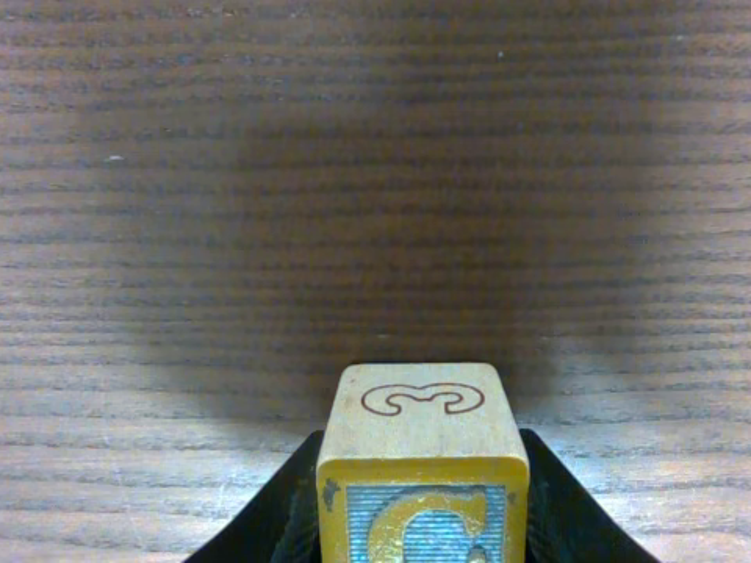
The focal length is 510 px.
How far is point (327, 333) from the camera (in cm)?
9.8
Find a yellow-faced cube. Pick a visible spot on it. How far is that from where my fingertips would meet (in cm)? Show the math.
Where the fingertips would meet: at (408, 462), depth: about 9.5 cm
Yellow-faced cube: at (421, 468), depth: about 7.1 cm
Ahead = object depth - fingertip depth = 7.1 - 9.5 = -2.4 cm
Right of the fingertips: about 0.2 cm
Down from the fingertips: about -0.8 cm
Distance = sqrt(ahead^2 + right^2 + down^2) = sqrt((-2.4)^2 + 0.2^2 + (-0.8)^2) = 2.5 cm
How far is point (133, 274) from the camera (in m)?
0.10
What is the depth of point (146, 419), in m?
0.10
